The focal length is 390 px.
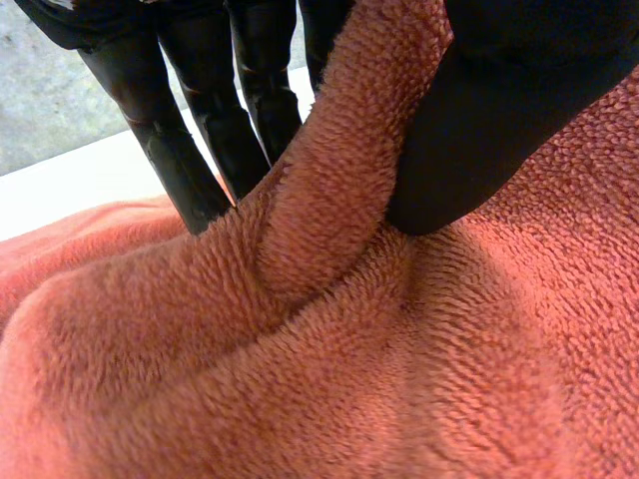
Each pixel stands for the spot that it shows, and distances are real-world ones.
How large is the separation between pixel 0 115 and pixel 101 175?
17.8cm

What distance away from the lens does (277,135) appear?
0.14 meters

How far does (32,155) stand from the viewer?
1.799 feet

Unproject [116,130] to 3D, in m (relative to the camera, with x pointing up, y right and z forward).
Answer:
(0.181, -0.328, 0.625)

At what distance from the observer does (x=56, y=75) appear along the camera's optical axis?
54.9cm

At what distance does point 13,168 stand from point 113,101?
0.17m

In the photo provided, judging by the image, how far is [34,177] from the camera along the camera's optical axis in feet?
1.66

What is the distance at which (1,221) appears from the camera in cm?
40.6

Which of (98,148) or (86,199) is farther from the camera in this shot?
(98,148)

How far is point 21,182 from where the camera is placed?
0.50 m

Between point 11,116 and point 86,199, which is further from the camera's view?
point 11,116

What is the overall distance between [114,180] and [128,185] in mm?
32

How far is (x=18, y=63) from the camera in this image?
0.52 meters

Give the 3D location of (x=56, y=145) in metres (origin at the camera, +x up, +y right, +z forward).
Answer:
(0.143, -0.386, 0.568)

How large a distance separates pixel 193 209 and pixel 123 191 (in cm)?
35.9

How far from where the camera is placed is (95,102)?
59.5cm
